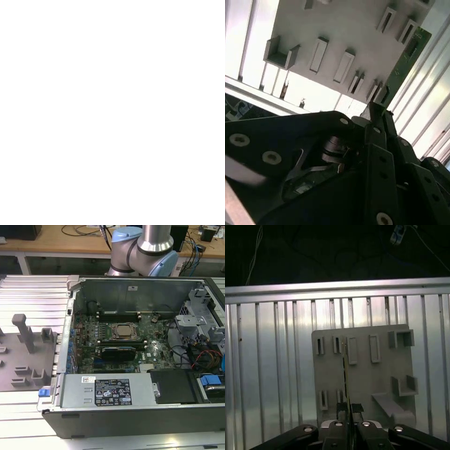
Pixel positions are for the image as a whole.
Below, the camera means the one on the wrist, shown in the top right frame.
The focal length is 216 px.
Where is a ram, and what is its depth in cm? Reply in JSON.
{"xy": [407, 54], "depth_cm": 16.4}
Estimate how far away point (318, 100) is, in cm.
40.9
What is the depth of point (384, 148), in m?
0.11
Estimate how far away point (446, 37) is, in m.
0.34
